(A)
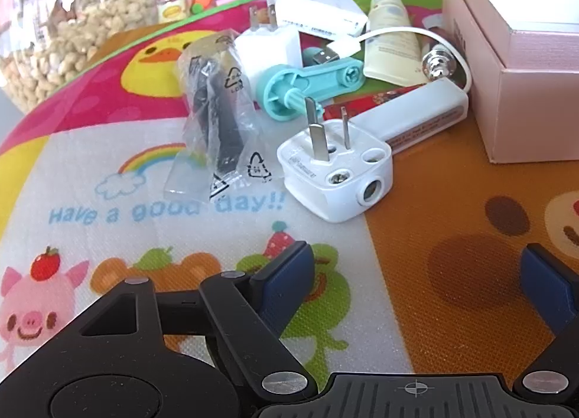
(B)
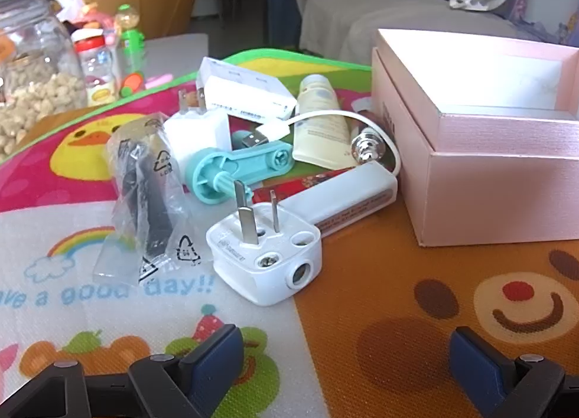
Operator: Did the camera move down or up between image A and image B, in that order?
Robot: up
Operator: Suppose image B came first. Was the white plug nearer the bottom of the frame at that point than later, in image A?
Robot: yes
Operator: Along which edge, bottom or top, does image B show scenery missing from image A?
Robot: top
